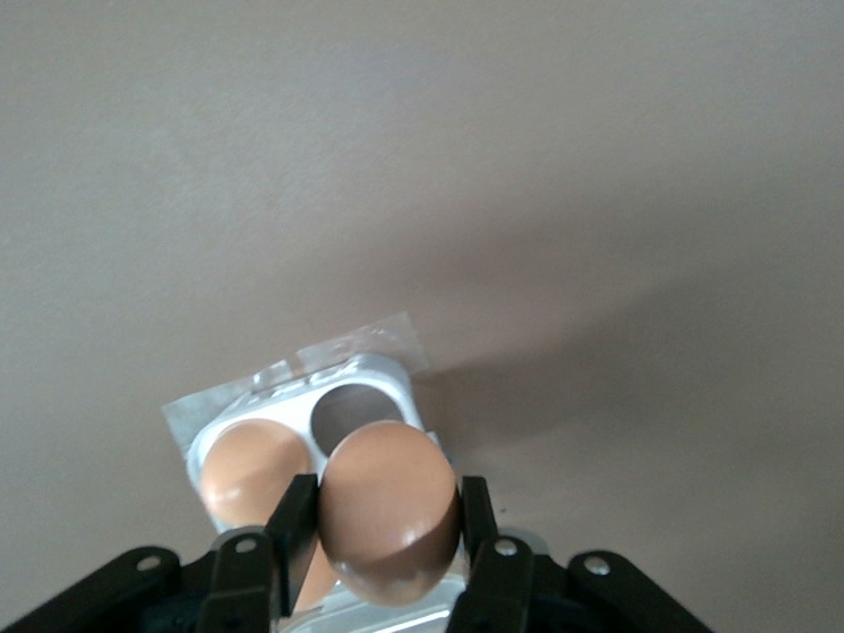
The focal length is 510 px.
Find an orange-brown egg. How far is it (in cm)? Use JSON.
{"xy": [388, 491], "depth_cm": 14.2}
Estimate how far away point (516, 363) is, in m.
0.249
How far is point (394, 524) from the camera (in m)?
0.137
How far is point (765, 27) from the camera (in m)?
0.217
